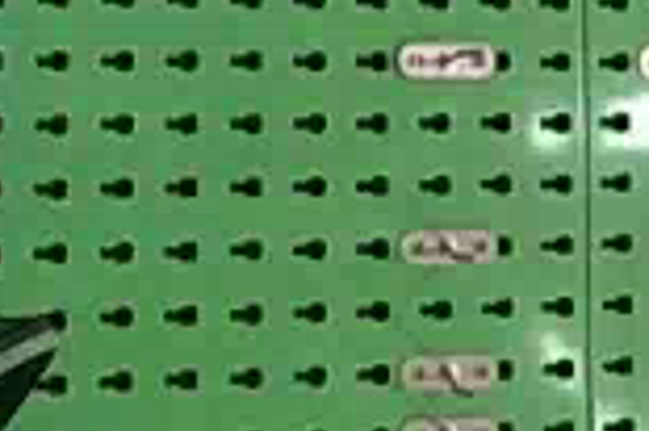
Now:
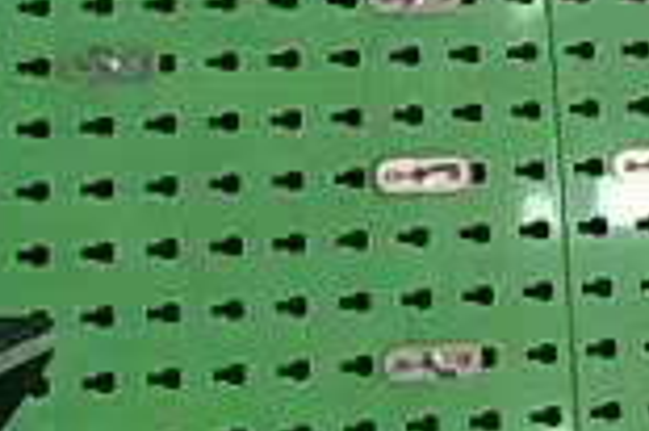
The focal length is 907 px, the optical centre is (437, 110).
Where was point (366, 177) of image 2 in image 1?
[388, 61]
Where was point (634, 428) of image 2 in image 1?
[644, 319]
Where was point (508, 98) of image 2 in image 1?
out of view
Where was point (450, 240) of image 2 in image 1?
[470, 128]
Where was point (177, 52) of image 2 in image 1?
out of view
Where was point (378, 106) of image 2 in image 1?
out of view
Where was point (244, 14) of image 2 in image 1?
out of view
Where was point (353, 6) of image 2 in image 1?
out of view
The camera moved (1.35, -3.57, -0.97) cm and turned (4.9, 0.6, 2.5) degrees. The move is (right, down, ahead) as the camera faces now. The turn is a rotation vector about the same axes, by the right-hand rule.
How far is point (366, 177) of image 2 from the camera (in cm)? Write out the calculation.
Match in image 1: (388, 61)
Lens distortion: small
Without the rotation = (388, 61) rotated by (-4.9, -0.6, -2.5) degrees = (378, 141)
Shift in y = 141 - 177 = -36 px
Pixels from centre = 141 - 110 = 31 px
Depth = (focal length * move down - pixels from centre * move ahead) / shift = (907 * (-3.57) - 31 * (-0.97)) / (-36) = (-3237.99 - (-30.07)) / (-36) = -3207.92 / (-36) = 89.1 cm
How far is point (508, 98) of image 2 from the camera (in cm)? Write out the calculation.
Match in image 1: out of view, so can't triangulate
Estimated depth: about 90.7 cm
